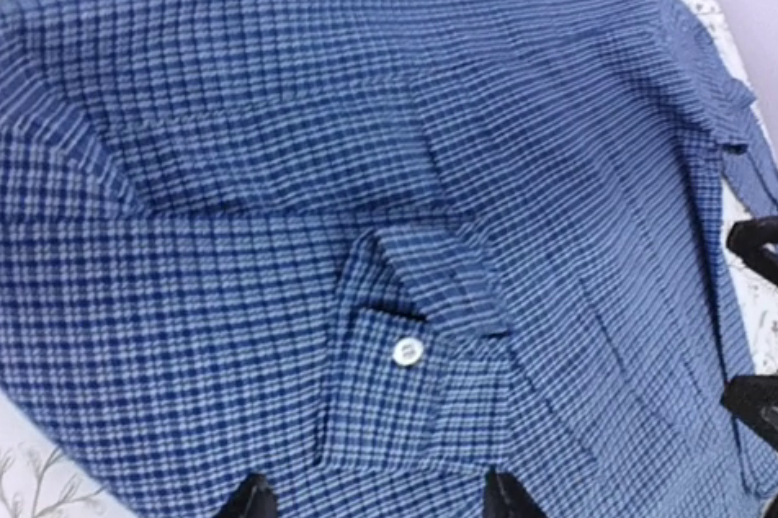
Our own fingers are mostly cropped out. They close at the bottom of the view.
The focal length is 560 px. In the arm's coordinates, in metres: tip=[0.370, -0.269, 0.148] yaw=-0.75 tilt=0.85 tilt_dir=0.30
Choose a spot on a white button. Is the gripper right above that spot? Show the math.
White button: pixel (407, 352)
Spot straight below the gripper: (226, 427)
Gap right in the image ≈ 0.080 m
Gap up in the image ≈ 0.030 m
Image right, in the arm's axes = (cos(yaw), sin(yaw)) = (cos(-0.75), sin(-0.75)) = (0.732, -0.682)
Image up, in the arm's axes = (-sin(yaw), cos(yaw)) = (0.682, 0.732)
Move = gap right × image right + gap up × image up = 0.080 × (0.732, -0.682) + 0.030 × (0.682, 0.732) = (0.079, -0.033) m
Target = tip + move = (0.370, -0.269) + (0.079, -0.033) = (0.449, -0.302) m
Length of the move = √(0.079² + (-0.033)²) = 0.086 m
Lined up (within 0.02 m)? 0.086 ≥ 0.02, so no
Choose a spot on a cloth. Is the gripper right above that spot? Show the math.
Cloth: pixel (262, 144)
Spot straight below the gripper: (226, 427)
Gap right in the image ≈ 0.016 m
Gap up in the image ≈ 0.122 m
Image right, in the arm's axes = (cos(yaw), sin(yaw)) = (cos(-0.75), sin(-0.75)) = (0.732, -0.682)
Image up, in the arm's axes = (-sin(yaw), cos(yaw)) = (0.682, 0.732)
Move = gap right × image right + gap up × image up = 0.016 × (0.732, -0.682) + 0.122 × (0.682, 0.732) = (0.095, 0.078) m
Target = tip + move = (0.370, -0.269) + (0.095, 0.078) = (0.465, -0.191) m
Length of the move = √(0.095² + 0.078²) = 0.123 m
Lined up (within 0.02 m)? 0.123 ≥ 0.02, so no
